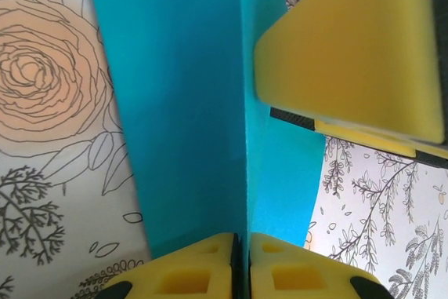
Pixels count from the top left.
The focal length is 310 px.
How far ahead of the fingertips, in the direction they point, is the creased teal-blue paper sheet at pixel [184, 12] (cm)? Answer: 3.7
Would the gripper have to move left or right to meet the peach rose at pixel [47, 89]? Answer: left
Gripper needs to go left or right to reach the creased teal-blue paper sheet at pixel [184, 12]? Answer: left
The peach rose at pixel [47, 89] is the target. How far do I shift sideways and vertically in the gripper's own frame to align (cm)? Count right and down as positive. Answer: [-5.1, -4.8]
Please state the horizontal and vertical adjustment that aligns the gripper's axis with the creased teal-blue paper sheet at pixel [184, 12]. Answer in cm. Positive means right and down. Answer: [-1.9, -6.4]
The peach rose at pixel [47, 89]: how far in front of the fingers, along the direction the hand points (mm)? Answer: 6
